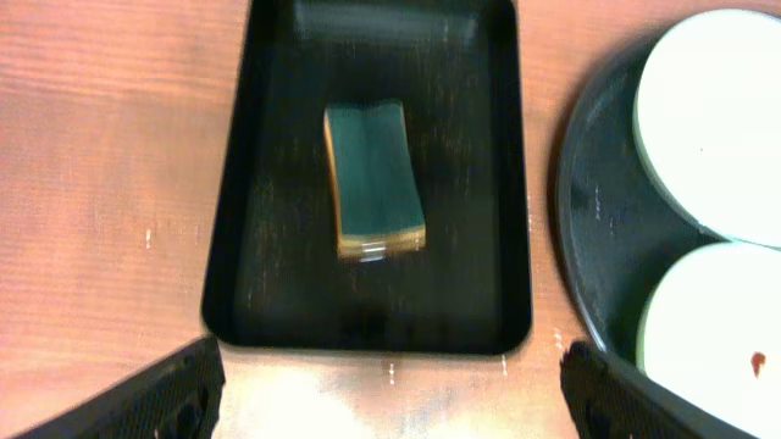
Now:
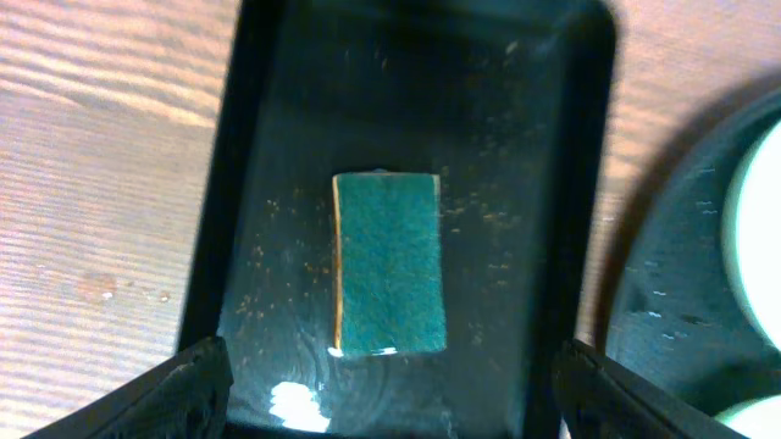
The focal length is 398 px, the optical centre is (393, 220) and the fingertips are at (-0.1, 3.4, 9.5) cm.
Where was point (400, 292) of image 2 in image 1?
[385, 192]
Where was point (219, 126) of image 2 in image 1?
[235, 100]
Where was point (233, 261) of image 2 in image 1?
[251, 198]
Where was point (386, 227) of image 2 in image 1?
[367, 145]
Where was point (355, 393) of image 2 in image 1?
[359, 290]
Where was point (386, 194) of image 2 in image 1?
[364, 120]
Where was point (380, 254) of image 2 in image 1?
[365, 166]
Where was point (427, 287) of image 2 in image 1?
[405, 184]
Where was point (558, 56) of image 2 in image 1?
[479, 38]
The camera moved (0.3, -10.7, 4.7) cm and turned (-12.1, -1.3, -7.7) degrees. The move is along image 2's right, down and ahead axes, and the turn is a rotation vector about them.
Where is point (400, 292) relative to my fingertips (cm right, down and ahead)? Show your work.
Same point in image 1: (385, 192)
Lens distortion: small
Corrected for the turn = (385, 192) rotated by (12.1, 1.3, 7.7) degrees = (404, 105)
Shift in y = 105 - 292 = -187 px
Pixels from centre = 105 - 220 = -115 px
Depth = (focal length * move down - pixels from centre * move ahead) / shift = (398 * (-10.7) - (-115) * 4.7) / (-187) = (-4258.6 - (-540.5)) / (-187) = -3718.1 / (-187) = 19.9 cm
Right of the camera = (x - centre x) * depth / focal length = (400 - 393) * 19.9 / 398 = 0.3 cm
Down from the camera = (y - centre y) * depth / focal length = (292 - 220) * 19.9 / 398 = 3.6 cm
Offset = (right, down, depth) - fingertips = (0.3, 3.6, 19.9) - (-0.1, 3.4, 9.5) = (0.4, 0.2, 10.4) cm
If I closed now, would that point be between the fingertips? no
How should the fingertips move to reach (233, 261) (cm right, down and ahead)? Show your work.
Same point in image 1: (251, 198)
Lens distortion: small
Corrected for the turn = (251, 198) rotated by (12.1, 1.3, 7.7) degrees = (266, 93)
Shift in y = 93 - 261 = -168 px
Pixels from centre = 93 - 220 = -127 px
Depth = (focal length * move down - pixels from centre * move ahead) / shift = (398 * (-10.7) - (-127) * 4.7) / (-168) = (-4258.6 - (-596.9)) / (-168) = -3661.7 / (-168) = 21.8 cm
Right of the camera = (x - centre x) * depth / focal length = (233 - 393) * 21.8 / 398 = -8.8 cm
Down from the camera = (y - centre y) * depth / focal length = (261 - 220) * 21.8 / 398 = 2.2 cm
Offset = (right, down, depth) - fingertips = (-8.8, 2.2, 21.8) - (-0.1, 3.4, 9.5) = (-8.7, -1.2, 12.3) cm
If I closed now, would that point be between the fingertips? no
